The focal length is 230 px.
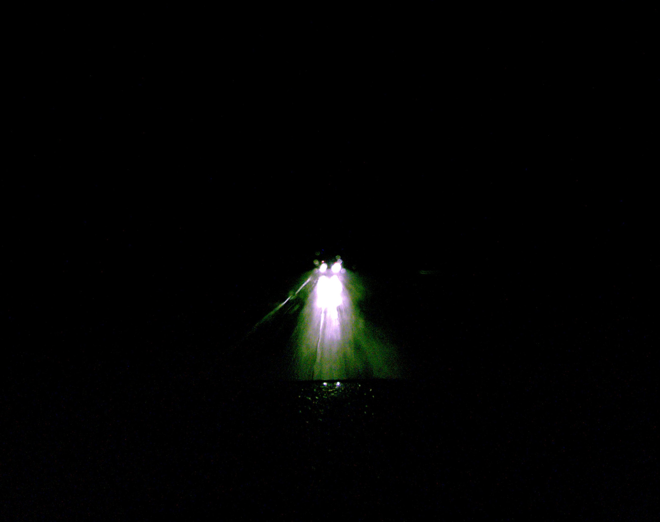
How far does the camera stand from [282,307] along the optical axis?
8.58 m

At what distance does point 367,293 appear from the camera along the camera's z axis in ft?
39.1

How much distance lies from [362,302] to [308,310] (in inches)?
95.3

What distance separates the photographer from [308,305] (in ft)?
29.4

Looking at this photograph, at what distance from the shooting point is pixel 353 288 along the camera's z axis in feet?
46.2

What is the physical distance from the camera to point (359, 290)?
41.9 ft

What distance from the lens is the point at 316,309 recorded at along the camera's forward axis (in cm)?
821

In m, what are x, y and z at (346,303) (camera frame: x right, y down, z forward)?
(0.62, 1.58, 9.29)

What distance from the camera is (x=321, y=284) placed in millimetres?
17015

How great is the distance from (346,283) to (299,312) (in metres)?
9.59

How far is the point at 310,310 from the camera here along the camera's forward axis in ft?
26.8

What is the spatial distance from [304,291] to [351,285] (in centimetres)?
389

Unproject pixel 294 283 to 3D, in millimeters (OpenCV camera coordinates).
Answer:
(-2699, 1478, 17091)

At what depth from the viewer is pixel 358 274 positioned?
84.8 ft

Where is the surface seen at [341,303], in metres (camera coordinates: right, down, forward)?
(0.41, 1.59, 9.30)
